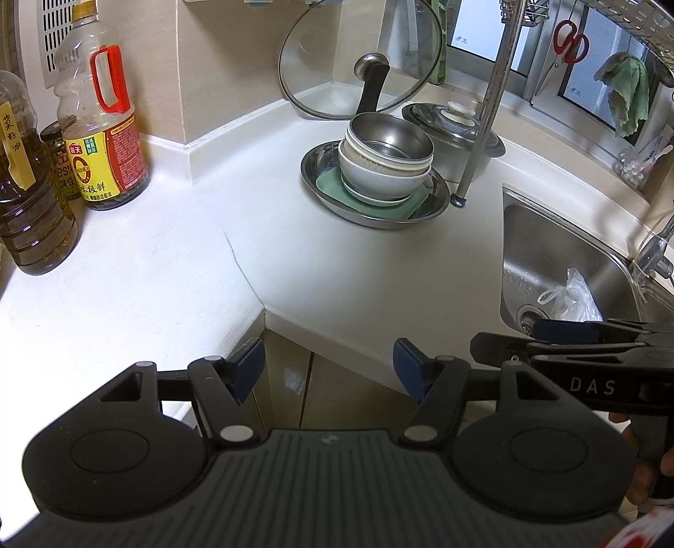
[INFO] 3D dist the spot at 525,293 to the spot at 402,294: 46.7 centimeters
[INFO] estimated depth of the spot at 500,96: 32.6 centimeters
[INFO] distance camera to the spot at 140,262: 30.7 centimeters
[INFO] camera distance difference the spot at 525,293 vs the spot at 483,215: 15.1 centimeters
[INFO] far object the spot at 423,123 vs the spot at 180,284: the spot at 423,123
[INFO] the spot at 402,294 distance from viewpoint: 32.1 centimeters
